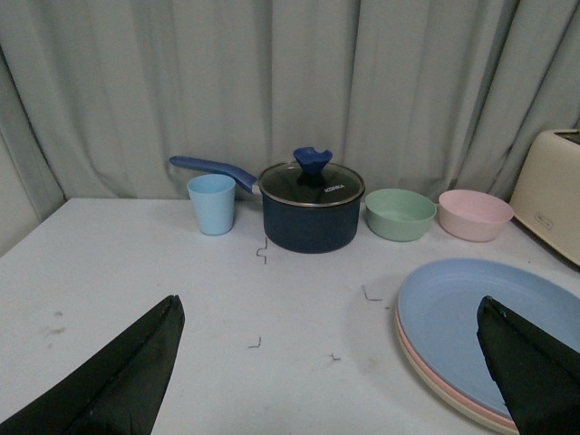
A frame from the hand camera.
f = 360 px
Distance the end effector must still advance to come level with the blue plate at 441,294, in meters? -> The blue plate at 441,294: 0.279 meters.
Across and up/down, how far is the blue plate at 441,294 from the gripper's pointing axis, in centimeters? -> You'd move 18.8 centimeters right and 24.3 centimeters down.
